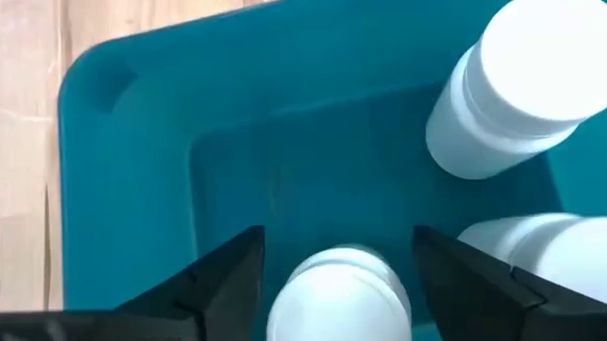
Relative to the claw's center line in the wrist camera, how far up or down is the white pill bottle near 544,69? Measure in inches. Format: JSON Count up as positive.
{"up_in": 2.1}
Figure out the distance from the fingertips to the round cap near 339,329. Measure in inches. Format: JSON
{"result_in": 1.2}
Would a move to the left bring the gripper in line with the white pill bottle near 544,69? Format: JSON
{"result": false}
